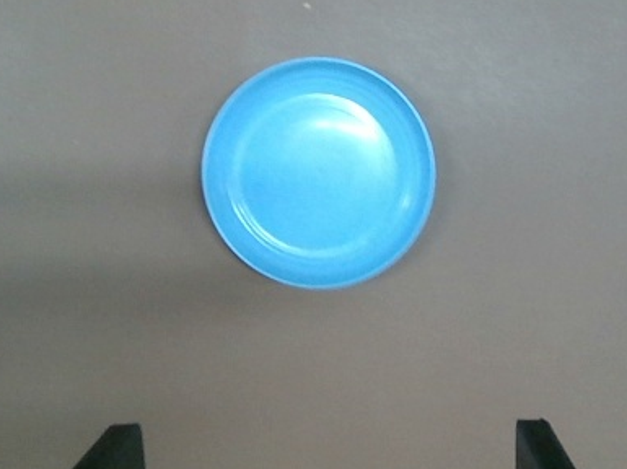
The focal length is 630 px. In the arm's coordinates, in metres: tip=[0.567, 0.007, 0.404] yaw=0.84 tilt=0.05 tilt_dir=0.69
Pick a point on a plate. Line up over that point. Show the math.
Plate: at (320, 168)
Spot straight below the gripper: (332, 216)
Offset right in the image ≈ -0.010 m
Offset up in the image ≈ 0.042 m
Image right, in the arm's axes = (cos(yaw), sin(yaw)) = (cos(0.84), sin(0.84)) = (0.667, 0.745)
Image up, in the arm's axes = (-sin(yaw), cos(yaw)) = (-0.745, 0.667)
Move = offset right × image right + offset up × image up = -0.010 × (0.667, 0.745) + 0.042 × (-0.745, 0.667) = (-0.038, 0.021) m
Target = tip + move = (0.567, 0.007) + (-0.038, 0.021) = (0.529, 0.028) m
Length of the move = √((-0.038)² + 0.021²) = 0.043 m
Lined up before the move (within 0.02 m)? 0.043 ≥ 0.02, so no
